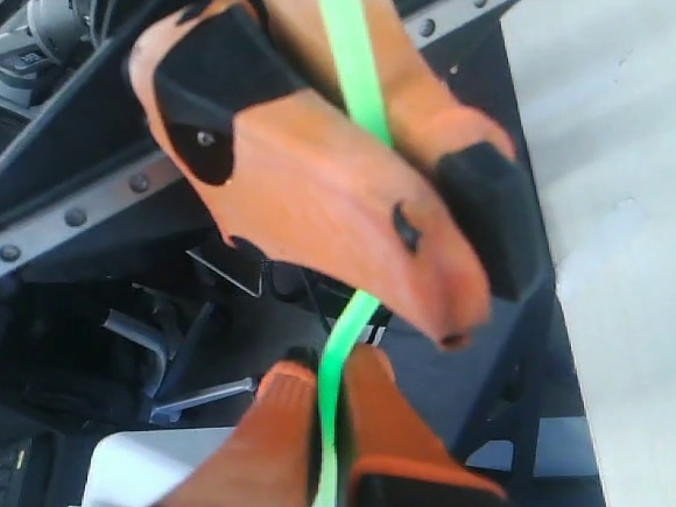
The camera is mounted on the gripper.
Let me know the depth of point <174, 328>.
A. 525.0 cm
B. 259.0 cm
B
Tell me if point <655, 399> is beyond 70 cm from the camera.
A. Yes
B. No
B
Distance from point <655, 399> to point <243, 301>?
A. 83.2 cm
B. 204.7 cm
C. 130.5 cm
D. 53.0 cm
B
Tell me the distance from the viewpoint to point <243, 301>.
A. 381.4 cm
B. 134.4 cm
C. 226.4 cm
C
